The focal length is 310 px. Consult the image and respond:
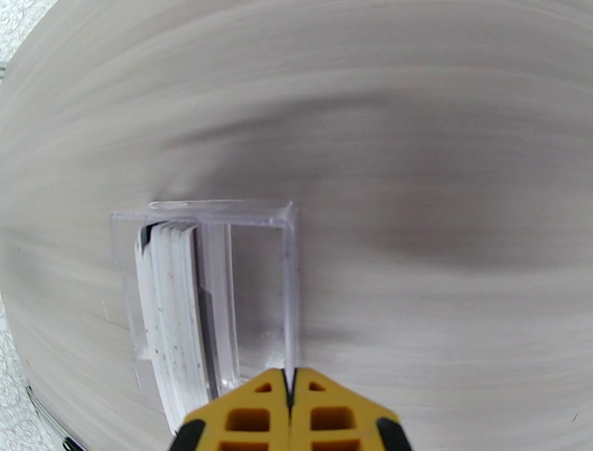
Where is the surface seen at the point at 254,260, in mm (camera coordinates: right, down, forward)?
(-20, 15, 150)

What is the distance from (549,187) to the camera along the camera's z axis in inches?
3.90

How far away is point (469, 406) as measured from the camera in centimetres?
12.1

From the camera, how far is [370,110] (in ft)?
0.409

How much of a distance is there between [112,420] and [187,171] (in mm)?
295

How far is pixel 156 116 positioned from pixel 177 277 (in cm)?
11.3

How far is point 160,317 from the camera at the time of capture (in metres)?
0.107

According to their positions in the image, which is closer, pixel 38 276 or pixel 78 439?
pixel 38 276

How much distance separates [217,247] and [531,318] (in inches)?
6.15

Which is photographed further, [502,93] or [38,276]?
[38,276]

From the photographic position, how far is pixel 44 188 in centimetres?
23.0

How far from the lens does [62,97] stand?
20.8 centimetres

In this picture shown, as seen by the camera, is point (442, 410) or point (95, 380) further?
point (95, 380)

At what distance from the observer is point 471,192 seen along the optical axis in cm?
11.4

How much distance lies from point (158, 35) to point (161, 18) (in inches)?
0.65

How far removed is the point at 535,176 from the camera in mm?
101

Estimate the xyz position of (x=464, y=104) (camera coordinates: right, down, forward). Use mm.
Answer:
(72, -53, 110)
